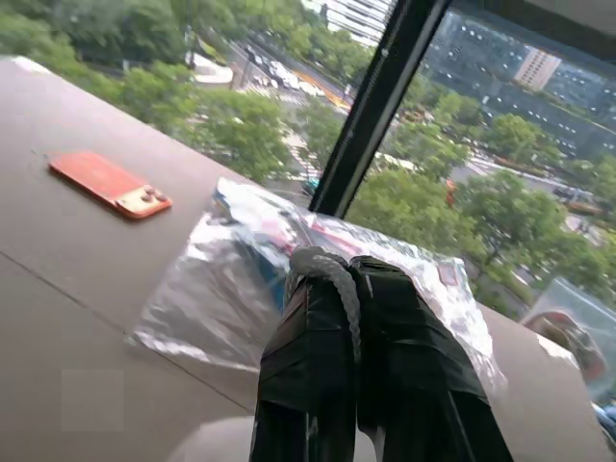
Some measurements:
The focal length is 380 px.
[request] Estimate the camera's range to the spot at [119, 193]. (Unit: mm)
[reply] Estimated at 466mm.
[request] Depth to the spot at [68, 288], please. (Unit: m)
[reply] Maybe 0.319m.
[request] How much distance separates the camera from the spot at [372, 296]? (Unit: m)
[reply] The camera is 0.068m from the spot at [372, 296].
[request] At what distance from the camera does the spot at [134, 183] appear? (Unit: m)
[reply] Looks like 0.498m.
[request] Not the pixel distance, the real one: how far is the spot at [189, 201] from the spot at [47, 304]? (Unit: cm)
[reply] That's roughly 24.1cm.
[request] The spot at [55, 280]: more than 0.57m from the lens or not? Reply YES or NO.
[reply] NO
